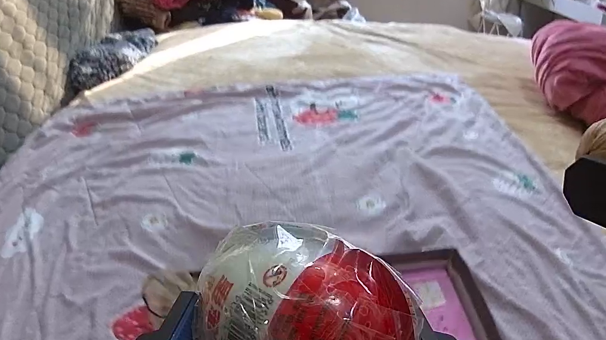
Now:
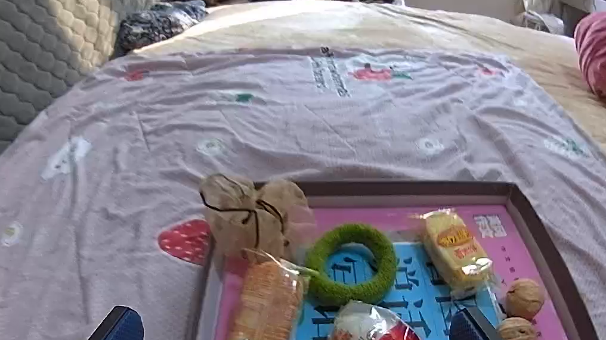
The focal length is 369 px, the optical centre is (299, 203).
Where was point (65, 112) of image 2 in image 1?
[18, 179]
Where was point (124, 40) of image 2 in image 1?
[74, 81]
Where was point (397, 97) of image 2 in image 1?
[341, 145]
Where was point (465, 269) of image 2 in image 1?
out of view
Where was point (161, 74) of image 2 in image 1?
[109, 127]
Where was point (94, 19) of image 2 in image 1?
[42, 63]
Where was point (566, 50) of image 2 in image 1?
[523, 57]
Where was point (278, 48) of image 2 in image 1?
[222, 90]
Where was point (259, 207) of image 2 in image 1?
hidden
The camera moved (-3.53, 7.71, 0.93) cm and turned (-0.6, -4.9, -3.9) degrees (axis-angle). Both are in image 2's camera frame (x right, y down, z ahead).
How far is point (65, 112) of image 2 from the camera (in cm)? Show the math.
Same point in image 1: (18, 179)
Lens distortion: too large to triangulate
Estimated depth ≈ 52.8 cm
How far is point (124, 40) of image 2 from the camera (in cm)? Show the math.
Same point in image 1: (74, 81)
Lens distortion: too large to triangulate
Estimated depth ≈ 94.3 cm
